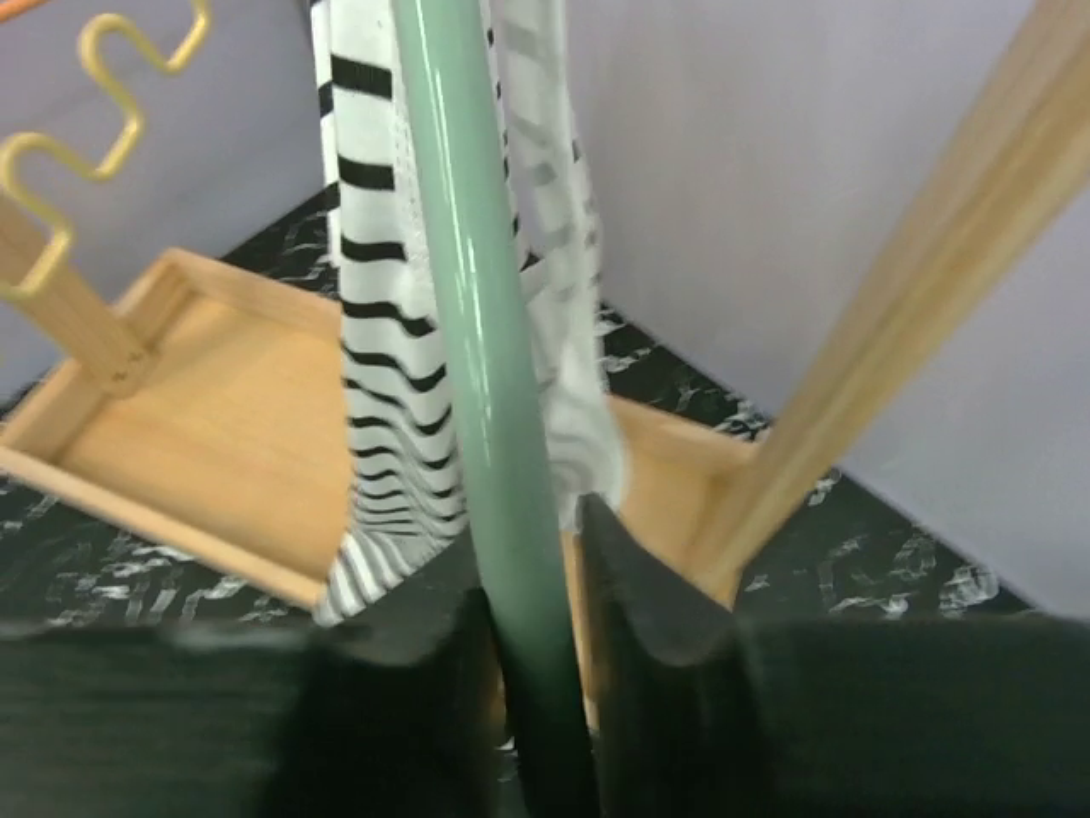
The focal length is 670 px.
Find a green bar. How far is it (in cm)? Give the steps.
Location: (440, 34)
Edges: (455, 413), (537, 401)
Size in the image = √((537 − 455)² + (413 − 401)²) = 83 px
Real size ≈ 1.1 cm
Depth = focal length × real size ÷ size in the image = 670 × 1.1 ÷ 83 = 8.9 cm
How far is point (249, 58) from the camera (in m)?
0.602
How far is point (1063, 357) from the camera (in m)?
0.376
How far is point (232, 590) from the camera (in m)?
0.516
